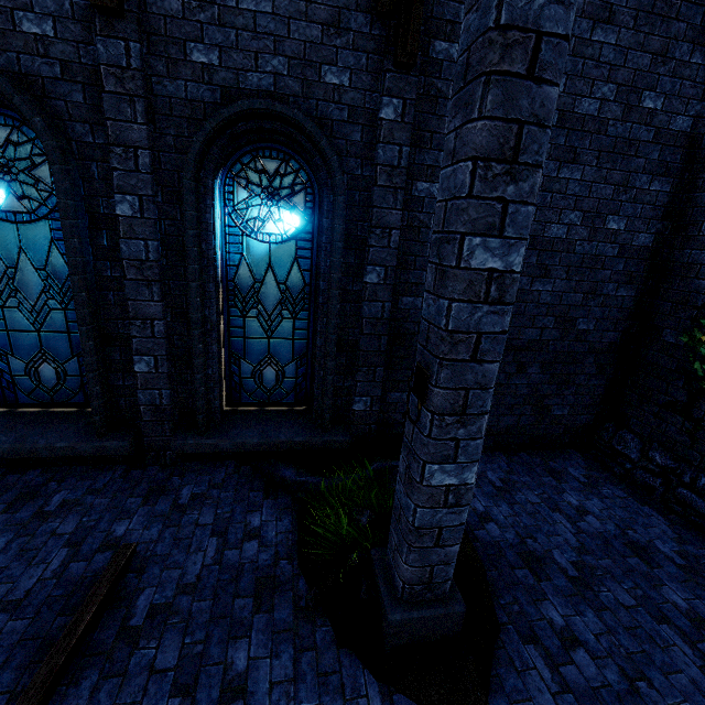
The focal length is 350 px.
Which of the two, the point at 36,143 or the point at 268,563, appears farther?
the point at 36,143

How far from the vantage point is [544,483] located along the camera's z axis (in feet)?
18.1

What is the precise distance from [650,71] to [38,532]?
9.38 m

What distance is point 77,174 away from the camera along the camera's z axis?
3.92 m

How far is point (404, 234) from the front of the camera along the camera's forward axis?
4.76m

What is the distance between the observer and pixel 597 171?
16.2 ft

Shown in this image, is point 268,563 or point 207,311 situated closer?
point 268,563

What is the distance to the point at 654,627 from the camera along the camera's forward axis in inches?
137

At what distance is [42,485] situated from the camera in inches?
181

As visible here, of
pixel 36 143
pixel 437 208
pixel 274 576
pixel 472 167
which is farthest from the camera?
pixel 36 143

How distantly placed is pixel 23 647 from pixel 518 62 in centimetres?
539

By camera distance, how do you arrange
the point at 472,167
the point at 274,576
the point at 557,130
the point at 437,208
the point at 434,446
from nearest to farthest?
the point at 472,167, the point at 437,208, the point at 434,446, the point at 274,576, the point at 557,130

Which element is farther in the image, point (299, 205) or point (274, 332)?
point (274, 332)

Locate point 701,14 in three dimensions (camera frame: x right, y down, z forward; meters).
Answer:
(4.47, -4.33, 4.52)

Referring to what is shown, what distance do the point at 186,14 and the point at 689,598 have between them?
817 centimetres

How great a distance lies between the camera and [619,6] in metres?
4.32

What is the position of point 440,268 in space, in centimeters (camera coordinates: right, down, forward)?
(57, -55, 230)

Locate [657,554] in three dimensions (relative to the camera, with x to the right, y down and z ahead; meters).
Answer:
(3.76, 2.49, 4.35)

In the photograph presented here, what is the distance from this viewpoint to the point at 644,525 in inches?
189

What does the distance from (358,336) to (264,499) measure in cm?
255

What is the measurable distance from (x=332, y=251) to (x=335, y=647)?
4.11 metres

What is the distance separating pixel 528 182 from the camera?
2.02 metres

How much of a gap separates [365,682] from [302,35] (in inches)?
247
